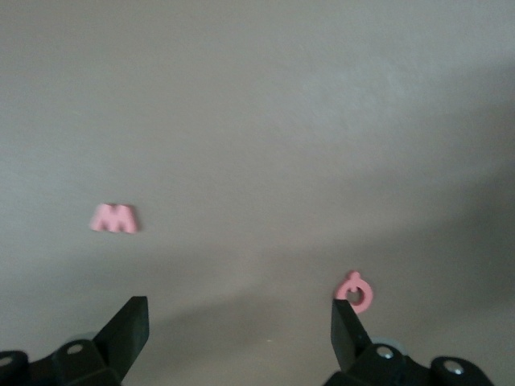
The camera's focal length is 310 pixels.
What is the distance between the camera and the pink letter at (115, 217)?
26.1 centimeters
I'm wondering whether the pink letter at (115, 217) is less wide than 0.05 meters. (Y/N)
Y
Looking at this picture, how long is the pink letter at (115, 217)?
3.5 centimeters
